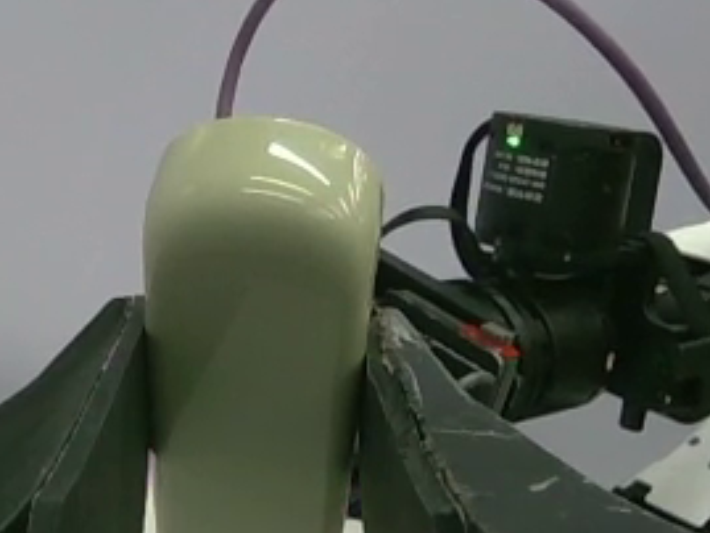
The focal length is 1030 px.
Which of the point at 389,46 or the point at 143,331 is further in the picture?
the point at 389,46

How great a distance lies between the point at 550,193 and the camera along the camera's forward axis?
39.7 cm

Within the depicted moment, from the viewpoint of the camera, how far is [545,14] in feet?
2.564

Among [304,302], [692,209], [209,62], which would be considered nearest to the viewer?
[304,302]

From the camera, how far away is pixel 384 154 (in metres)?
0.832

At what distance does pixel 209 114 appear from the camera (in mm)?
850

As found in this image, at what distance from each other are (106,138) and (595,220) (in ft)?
1.870

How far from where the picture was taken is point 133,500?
12.4 centimetres

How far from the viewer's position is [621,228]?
0.416 meters

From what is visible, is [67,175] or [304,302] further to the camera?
[67,175]

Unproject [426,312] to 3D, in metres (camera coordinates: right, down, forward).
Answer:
(0.023, 0.015, 0.344)

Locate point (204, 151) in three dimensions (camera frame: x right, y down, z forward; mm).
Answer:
(-18, -14, 121)

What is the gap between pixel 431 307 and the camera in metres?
0.351

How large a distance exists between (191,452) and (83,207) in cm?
79.4

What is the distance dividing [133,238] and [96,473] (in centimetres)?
81.5

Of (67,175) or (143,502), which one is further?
(67,175)

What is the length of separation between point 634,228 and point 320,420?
0.319 m

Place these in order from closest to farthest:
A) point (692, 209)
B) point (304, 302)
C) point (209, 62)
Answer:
1. point (304, 302)
2. point (692, 209)
3. point (209, 62)

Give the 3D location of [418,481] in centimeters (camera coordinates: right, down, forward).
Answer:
(0.5, 1.8, 9.0)

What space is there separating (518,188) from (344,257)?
289 mm

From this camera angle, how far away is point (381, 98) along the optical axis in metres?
0.820

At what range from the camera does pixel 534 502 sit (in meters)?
0.082

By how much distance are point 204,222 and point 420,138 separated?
714mm
